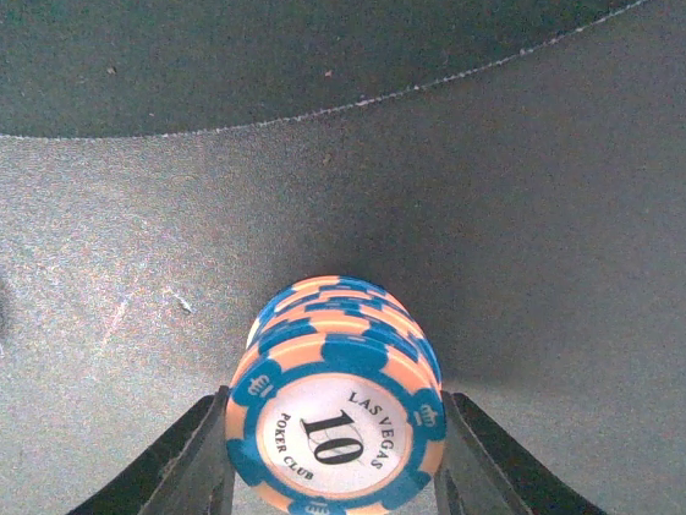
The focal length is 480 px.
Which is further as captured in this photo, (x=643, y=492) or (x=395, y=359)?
(x=643, y=492)

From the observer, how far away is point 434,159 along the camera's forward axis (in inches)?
3.79

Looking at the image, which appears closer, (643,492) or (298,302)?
(298,302)

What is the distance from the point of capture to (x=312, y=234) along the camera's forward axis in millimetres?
101

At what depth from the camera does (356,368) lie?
0.080 metres

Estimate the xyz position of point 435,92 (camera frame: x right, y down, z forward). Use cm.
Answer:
(1.8, -3.2, 9.2)

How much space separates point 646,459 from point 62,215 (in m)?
0.148

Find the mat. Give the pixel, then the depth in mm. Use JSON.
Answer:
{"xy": [301, 31], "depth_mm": 87}

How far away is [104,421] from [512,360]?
0.100 m

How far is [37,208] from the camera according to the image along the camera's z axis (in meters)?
0.099

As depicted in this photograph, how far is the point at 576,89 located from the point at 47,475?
155 mm

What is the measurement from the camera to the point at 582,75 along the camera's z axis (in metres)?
0.091

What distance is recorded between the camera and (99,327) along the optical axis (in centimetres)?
10.9

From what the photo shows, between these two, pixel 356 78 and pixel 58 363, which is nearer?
pixel 356 78

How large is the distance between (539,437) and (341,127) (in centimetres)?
8.7

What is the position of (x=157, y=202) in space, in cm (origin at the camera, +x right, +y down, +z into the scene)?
(-3.9, -1.2, 9.9)

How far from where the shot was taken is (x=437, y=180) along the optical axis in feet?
0.320

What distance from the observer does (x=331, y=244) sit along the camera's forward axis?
10.2 centimetres
